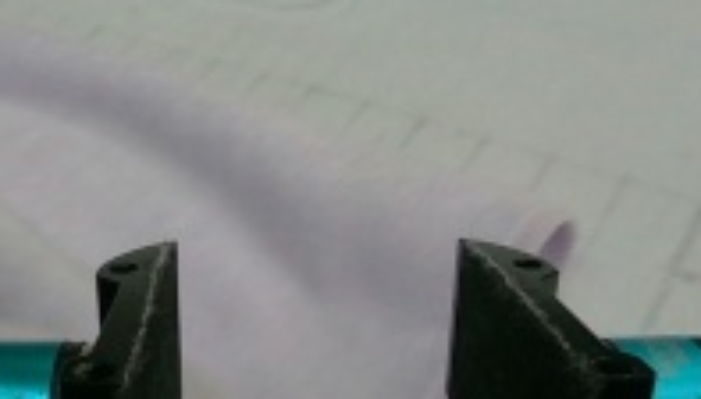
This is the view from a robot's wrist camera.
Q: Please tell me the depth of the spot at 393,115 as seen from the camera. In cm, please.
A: It's roughly 24.0 centimetres from the lens.
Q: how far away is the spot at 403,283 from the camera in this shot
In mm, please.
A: Close to 192 millimetres.
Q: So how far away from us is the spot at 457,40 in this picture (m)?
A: 0.263 metres, roughly.
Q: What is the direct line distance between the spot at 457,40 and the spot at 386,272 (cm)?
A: 10.0 centimetres or so.
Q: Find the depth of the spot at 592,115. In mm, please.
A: Approximately 233 millimetres.
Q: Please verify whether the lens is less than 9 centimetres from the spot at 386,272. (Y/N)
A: N
